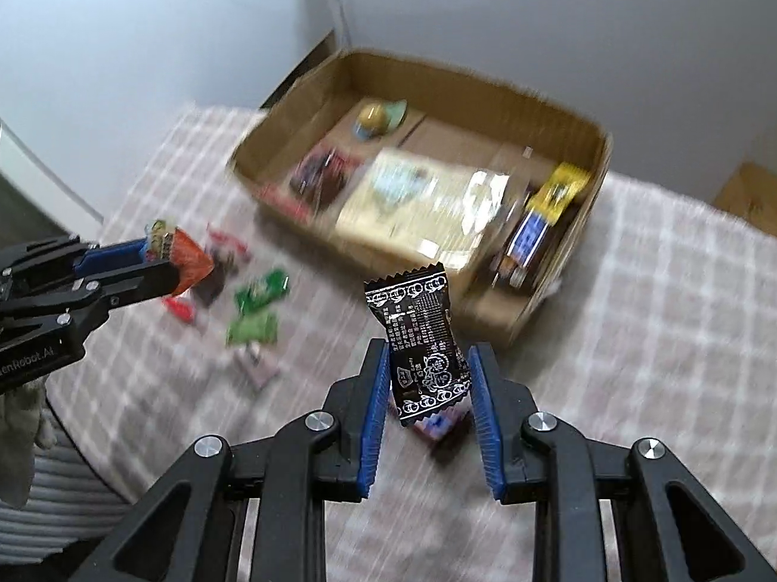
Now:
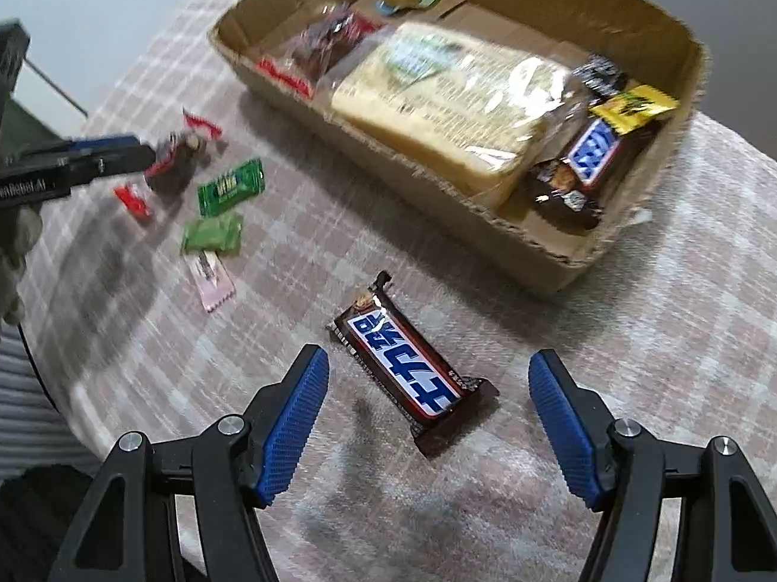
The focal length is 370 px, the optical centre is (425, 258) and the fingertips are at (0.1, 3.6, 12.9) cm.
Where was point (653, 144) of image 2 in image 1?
[574, 223]
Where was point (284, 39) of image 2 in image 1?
[286, 166]
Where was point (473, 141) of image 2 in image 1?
[443, 249]
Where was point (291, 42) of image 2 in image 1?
[291, 171]
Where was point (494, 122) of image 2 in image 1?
[455, 233]
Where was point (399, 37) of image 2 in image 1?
[379, 170]
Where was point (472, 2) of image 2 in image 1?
[429, 117]
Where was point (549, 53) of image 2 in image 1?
[492, 160]
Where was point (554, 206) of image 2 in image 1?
[502, 285]
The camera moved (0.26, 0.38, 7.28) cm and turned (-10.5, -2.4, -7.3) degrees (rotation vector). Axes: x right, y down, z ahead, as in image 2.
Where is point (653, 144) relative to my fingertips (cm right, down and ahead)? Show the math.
Same point in image 1: (574, 223)
Lens distortion: too large to triangulate
Estimated depth: about 15.3 cm
Right of the camera: about 11.5 cm
Down from the camera: about -5.8 cm
From the fingertips = (right, down, depth) - fingertips = (11.5, -5.8, 15.3) - (0.1, 3.6, 12.9) = (11.4, -9.4, 2.4) cm
Is that point where the fingertips would close? no
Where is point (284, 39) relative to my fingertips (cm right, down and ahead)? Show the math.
Same point in image 1: (286, 166)
Lens distortion: too large to triangulate
Estimated depth: about 21.8 cm
Right of the camera: about -10.2 cm
Down from the camera: about -15.9 cm
From the fingertips = (right, down, depth) - fingertips = (-10.2, -15.9, 21.8) - (0.1, 3.6, 12.9) = (-10.3, -19.5, 8.9) cm
Is that point where the fingertips would close? no
